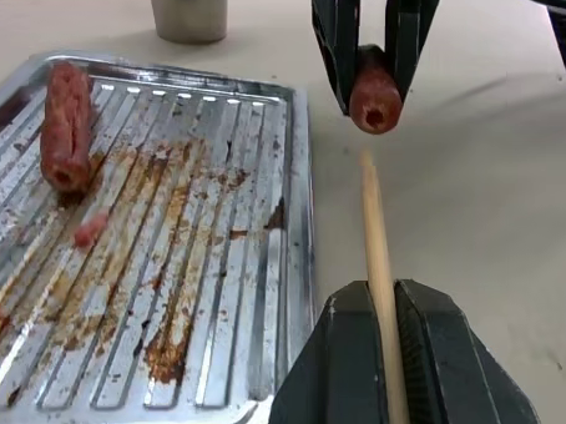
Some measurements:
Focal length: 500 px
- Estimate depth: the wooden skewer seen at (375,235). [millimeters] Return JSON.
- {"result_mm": 129}
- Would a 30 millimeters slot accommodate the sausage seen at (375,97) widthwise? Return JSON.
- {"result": true}
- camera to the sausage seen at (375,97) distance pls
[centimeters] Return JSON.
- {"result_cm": 15.2}
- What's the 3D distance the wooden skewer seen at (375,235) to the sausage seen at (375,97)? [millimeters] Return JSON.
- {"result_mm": 50}
